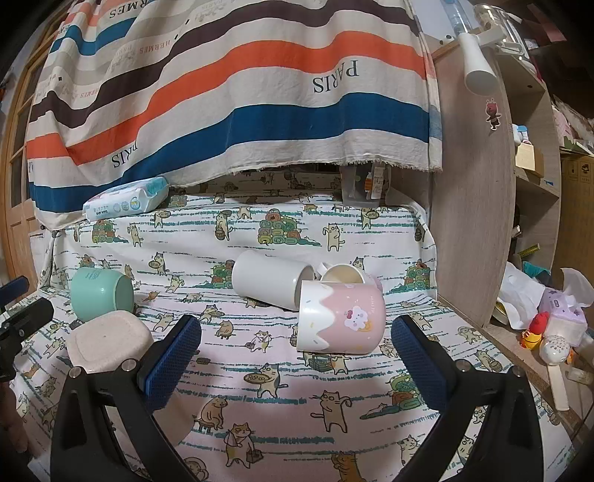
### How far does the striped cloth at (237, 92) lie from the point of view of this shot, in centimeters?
31.0 centimeters

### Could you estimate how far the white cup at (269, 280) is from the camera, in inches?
13.0 inches

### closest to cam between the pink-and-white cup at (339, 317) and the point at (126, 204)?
The pink-and-white cup at (339, 317)

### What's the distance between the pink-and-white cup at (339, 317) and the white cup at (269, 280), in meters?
0.143 meters

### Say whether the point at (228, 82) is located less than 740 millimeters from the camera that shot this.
Yes

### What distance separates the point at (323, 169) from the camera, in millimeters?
543 millimeters

